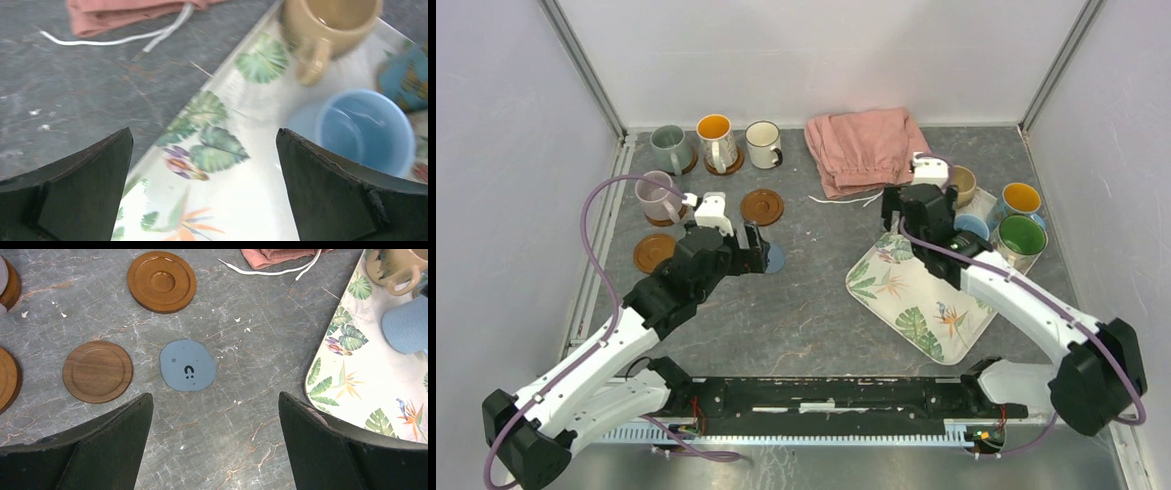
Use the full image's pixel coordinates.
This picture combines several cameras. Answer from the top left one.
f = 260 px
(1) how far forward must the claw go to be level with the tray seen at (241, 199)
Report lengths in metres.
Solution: 0.022 m
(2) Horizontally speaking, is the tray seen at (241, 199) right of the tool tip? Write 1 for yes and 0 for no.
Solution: 1
